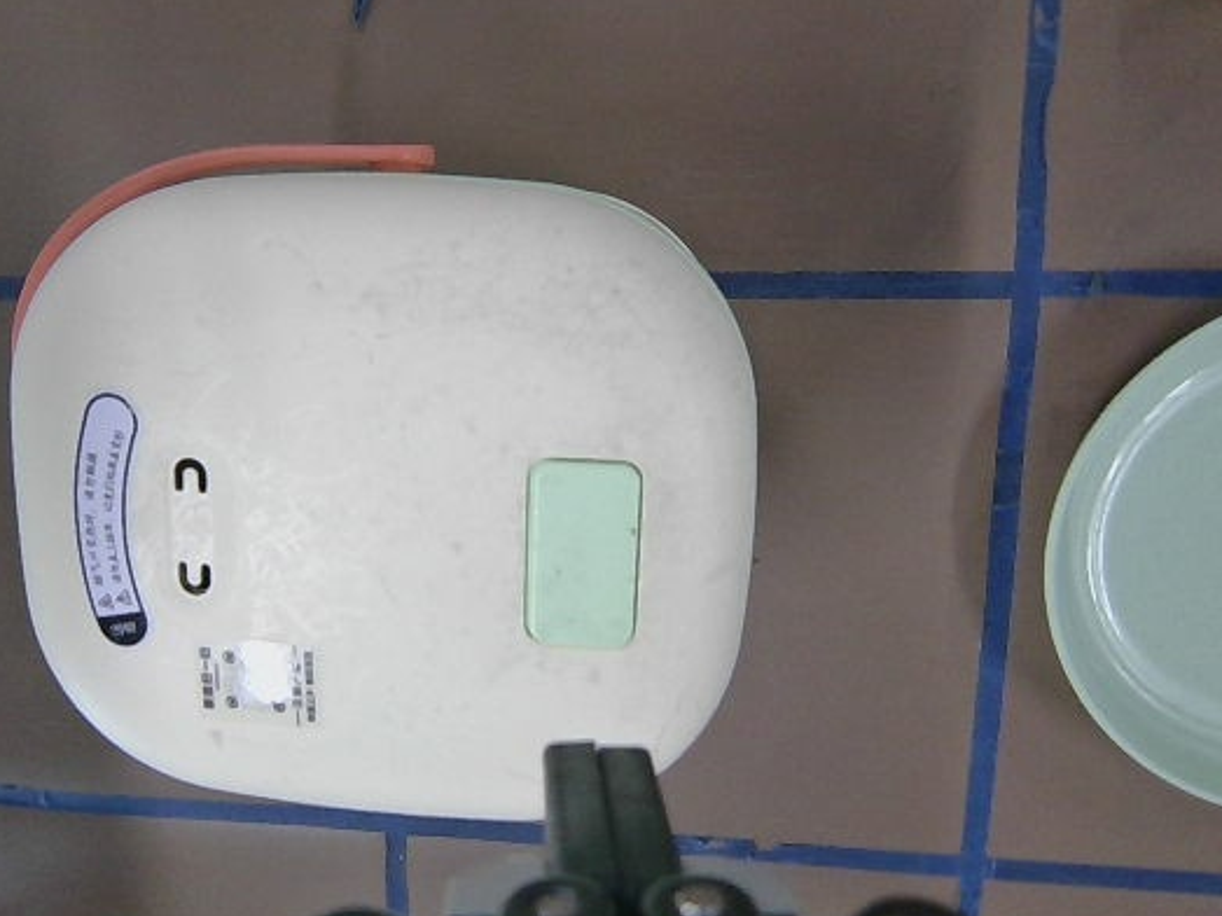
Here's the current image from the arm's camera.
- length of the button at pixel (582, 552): 1.8 in
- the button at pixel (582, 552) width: 1.0 in
